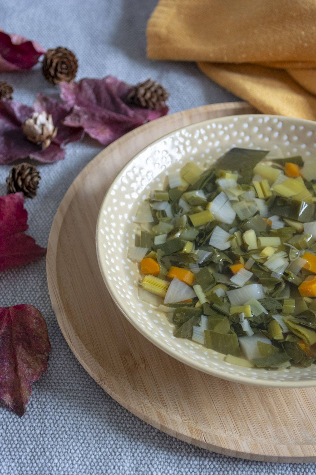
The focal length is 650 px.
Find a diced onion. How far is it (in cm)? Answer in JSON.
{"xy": [246, 294], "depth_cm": 37.9}
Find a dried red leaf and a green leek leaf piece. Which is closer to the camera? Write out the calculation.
Dried red leaf: at (104, 108), depth ≈ 50.5 cm
Green leek leaf piece: at (240, 159), depth ≈ 43.8 cm
Comparison: 43.8 < 50.5
Closer to the camera: green leek leaf piece
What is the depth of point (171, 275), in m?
0.39
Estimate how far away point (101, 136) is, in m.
0.49
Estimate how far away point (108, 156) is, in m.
0.46
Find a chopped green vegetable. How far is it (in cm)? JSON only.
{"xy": [222, 342], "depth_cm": 36.3}
